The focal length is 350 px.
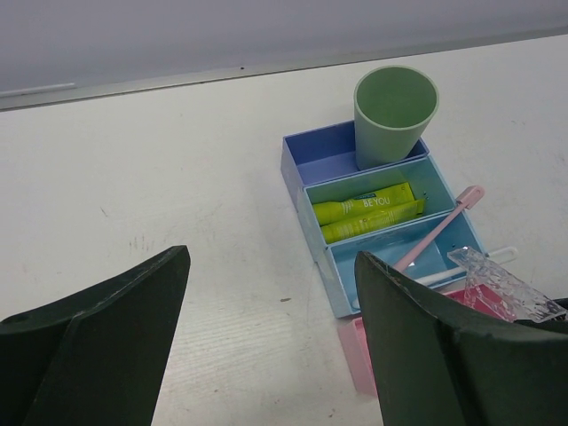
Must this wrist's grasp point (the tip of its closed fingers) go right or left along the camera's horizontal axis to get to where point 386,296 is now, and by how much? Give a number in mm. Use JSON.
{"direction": "right", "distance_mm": 36}

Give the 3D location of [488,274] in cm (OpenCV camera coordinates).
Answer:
(17.9, 5.0, 30.0)

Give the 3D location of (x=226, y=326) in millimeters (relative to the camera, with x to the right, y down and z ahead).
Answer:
(-64, 126, 401)

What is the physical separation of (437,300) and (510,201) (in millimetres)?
500

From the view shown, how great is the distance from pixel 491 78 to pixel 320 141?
366 mm

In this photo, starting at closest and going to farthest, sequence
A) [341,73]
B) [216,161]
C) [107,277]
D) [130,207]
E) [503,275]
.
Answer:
1. [503,275]
2. [107,277]
3. [130,207]
4. [216,161]
5. [341,73]

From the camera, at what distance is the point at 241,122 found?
51.9 centimetres

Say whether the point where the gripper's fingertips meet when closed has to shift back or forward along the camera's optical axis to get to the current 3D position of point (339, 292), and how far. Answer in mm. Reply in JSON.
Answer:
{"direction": "forward", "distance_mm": 221}

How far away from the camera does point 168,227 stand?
44.4 cm

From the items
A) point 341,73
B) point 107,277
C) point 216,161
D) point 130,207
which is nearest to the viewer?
point 107,277

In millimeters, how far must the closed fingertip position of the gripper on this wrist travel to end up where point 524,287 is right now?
244

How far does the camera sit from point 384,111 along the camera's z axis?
43.1cm

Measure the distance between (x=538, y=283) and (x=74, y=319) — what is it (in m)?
0.54

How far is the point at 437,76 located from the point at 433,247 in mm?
315

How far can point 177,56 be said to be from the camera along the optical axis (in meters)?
0.55

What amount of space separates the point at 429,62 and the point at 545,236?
33.7 cm

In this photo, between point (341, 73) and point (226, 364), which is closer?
point (226, 364)

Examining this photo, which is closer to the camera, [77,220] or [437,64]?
[77,220]

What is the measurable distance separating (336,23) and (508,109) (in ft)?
1.04

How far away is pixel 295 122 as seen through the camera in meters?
0.53

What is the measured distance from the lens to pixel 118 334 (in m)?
0.09

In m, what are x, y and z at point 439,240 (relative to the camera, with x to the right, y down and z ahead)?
(0.202, 0.031, 0.446)

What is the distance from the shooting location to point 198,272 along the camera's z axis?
0.42 m

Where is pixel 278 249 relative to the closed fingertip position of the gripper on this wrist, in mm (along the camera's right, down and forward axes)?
(0, 24, 293)

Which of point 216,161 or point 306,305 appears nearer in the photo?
point 306,305

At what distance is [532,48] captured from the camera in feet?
2.08

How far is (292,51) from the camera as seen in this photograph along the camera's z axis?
59.1 centimetres
